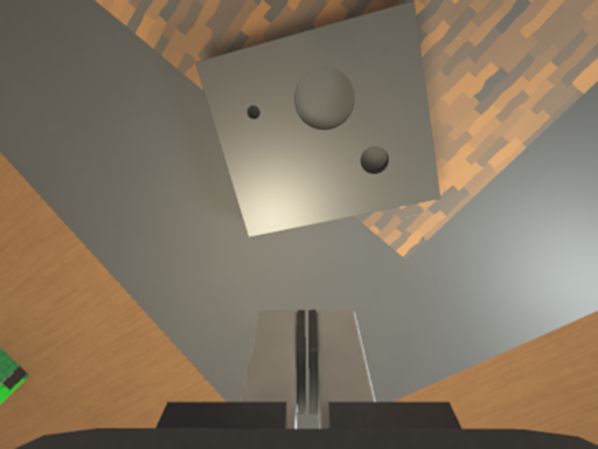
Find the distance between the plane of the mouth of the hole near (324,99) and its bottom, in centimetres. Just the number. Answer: 1.0
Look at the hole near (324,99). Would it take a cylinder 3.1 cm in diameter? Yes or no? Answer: Yes
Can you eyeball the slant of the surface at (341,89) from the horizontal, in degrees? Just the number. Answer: 0
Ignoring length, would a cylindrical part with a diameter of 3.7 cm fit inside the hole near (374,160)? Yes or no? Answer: No
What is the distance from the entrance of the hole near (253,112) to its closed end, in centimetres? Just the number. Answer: 1.9
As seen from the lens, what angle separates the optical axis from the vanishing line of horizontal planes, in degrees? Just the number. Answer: 69
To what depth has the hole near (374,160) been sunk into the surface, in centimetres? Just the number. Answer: 1.9
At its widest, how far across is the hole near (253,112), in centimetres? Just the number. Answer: 1.2
